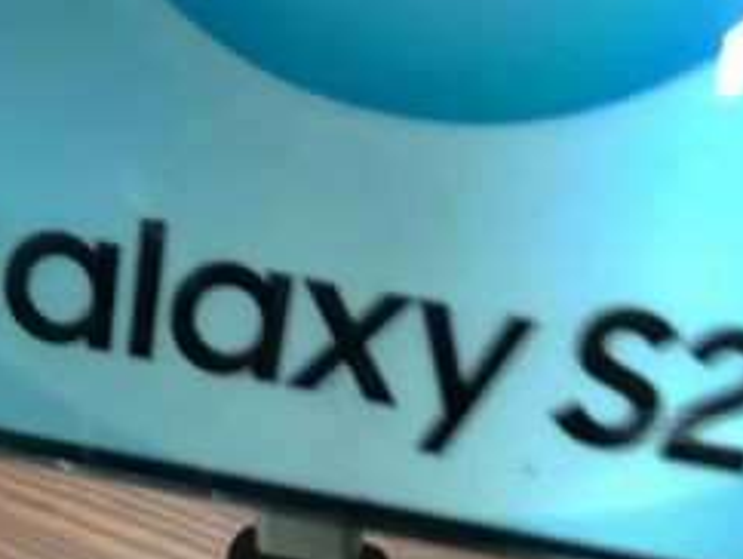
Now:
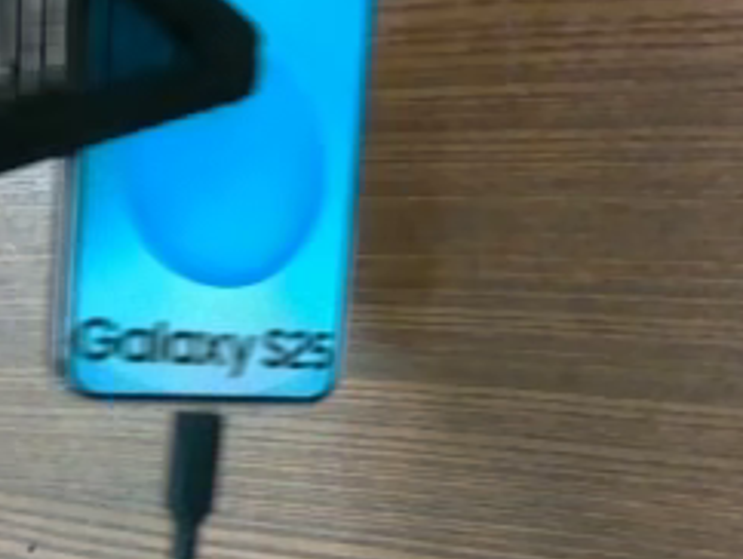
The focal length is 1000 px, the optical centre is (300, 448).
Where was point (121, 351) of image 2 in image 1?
moved
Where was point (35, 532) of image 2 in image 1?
out of view
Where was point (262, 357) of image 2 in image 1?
moved
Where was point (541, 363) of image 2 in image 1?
out of view
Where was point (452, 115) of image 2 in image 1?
out of view
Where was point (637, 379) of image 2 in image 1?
out of view
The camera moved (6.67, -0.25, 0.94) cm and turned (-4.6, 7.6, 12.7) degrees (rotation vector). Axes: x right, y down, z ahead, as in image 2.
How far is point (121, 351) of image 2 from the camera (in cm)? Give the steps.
Same point in image 1: it moved, so can't triangulate
Depth by eye ≈ 20.7 cm
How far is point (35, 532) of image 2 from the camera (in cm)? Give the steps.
Same point in image 1: out of view, so can't triangulate
Depth by eye ≈ 32.0 cm
